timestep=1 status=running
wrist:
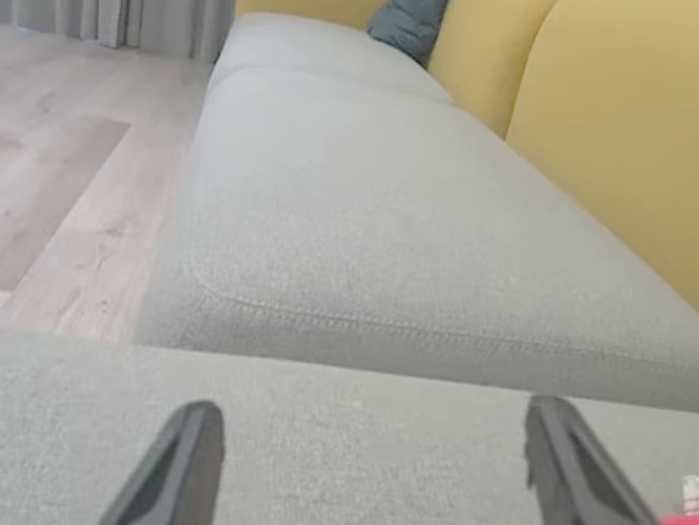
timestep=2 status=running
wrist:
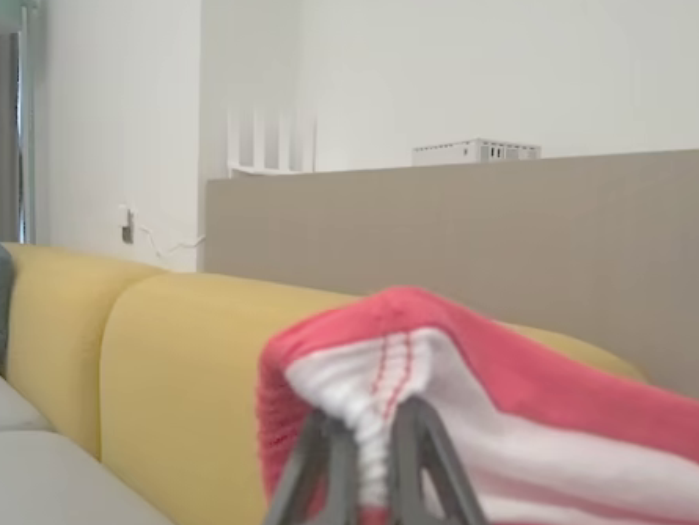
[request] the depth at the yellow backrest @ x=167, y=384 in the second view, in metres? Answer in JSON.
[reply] {"value_m": 1.26}
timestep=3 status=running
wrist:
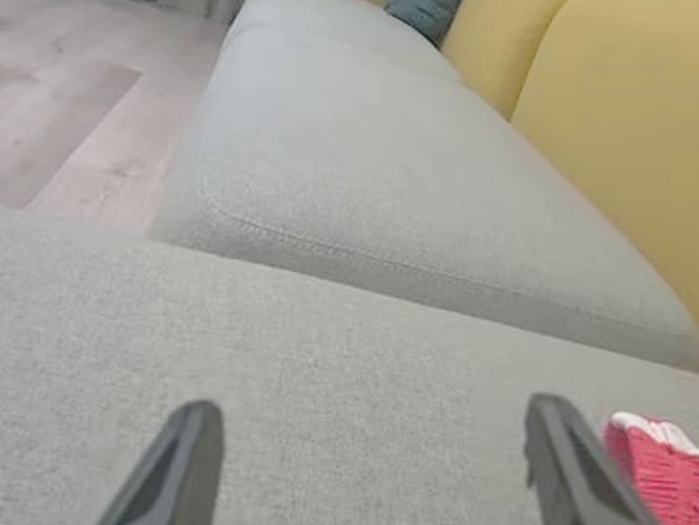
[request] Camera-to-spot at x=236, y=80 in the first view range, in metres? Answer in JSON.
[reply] {"value_m": 1.48}
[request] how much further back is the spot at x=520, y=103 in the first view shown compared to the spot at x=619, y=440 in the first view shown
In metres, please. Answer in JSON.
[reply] {"value_m": 1.18}
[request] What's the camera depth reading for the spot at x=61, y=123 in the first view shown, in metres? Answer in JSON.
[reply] {"value_m": 2.25}
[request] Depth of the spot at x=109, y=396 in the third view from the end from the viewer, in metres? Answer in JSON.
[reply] {"value_m": 0.39}
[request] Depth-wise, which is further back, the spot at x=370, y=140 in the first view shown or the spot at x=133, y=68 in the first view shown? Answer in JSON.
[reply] {"value": "spot at x=133, y=68 in the first view shown"}
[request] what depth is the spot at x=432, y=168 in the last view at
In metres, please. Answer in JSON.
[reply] {"value_m": 0.88}
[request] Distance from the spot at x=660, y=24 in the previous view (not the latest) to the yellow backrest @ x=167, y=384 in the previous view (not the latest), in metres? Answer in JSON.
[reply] {"value_m": 0.96}
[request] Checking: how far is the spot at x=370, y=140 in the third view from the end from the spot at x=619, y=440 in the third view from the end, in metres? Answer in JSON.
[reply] {"value_m": 0.69}
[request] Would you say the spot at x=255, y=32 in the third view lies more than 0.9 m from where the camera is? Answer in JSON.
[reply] {"value": true}
